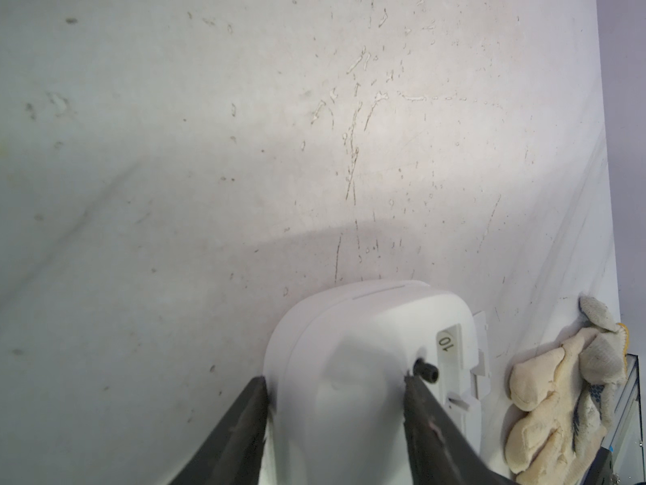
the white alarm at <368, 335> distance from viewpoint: 0.09 m.
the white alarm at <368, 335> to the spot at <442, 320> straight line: 0.04 m.
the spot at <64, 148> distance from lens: 0.08 m.
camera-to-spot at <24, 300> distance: 0.08 m.
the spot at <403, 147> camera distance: 0.15 m.
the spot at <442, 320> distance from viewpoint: 0.11 m.
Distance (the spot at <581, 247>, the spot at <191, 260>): 0.42 m.
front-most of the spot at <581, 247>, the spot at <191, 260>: The spot at <191, 260>.
